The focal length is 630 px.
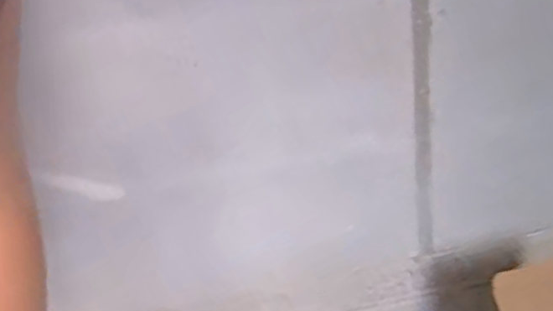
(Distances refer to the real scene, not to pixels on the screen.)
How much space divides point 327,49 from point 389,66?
0.097 meters

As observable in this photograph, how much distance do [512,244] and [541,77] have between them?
1.250 feet

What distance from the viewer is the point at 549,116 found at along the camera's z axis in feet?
3.994

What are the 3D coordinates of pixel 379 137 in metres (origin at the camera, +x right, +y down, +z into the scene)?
(0.152, -0.026, 0.946)

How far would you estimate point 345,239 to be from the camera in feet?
3.226

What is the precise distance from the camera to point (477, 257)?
1027 millimetres

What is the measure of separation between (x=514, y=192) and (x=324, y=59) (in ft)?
1.847

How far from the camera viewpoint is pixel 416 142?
37.30 inches

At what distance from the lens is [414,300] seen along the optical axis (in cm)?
105.1

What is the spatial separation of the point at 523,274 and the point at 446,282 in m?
0.137

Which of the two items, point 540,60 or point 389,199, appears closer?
point 389,199

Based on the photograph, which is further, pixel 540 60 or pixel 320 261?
pixel 540 60

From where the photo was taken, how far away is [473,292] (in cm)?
104.6

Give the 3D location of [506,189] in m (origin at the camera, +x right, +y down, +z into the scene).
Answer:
(0.465, 0.070, 1.293)

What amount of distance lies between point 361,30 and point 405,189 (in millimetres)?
247

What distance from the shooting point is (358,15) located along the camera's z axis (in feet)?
3.140

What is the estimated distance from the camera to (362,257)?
100.2cm

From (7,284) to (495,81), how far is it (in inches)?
45.43

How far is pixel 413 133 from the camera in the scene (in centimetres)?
94.5

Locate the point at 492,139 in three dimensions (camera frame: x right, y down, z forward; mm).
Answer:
(443, -30, 1318)
